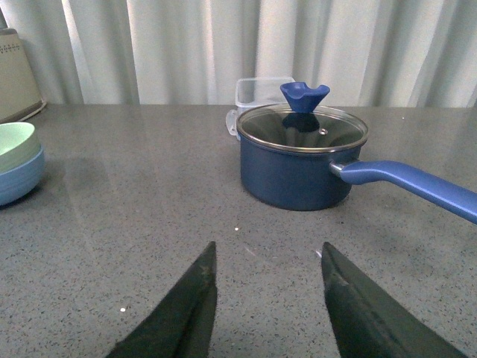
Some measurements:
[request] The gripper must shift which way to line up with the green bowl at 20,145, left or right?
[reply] left
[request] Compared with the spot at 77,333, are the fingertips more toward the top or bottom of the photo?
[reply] top
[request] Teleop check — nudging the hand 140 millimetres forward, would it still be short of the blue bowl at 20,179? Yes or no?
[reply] yes
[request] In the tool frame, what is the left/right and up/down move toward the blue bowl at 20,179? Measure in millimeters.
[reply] 277 to the left, then 107 down
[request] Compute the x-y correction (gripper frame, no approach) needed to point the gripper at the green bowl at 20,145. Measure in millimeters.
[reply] 274 to the left, then 70 down
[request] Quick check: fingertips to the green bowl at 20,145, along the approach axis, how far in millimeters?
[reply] 255
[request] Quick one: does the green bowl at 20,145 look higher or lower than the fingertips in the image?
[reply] higher
